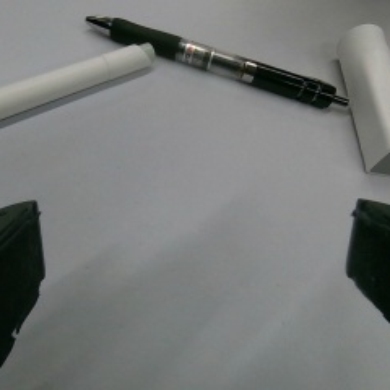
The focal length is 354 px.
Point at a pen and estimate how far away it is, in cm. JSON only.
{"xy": [220, 62], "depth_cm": 18.6}
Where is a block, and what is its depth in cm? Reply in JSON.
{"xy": [382, 98], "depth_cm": 16.8}
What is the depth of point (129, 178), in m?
0.151
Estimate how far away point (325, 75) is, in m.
0.206
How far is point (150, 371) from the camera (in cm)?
11.3
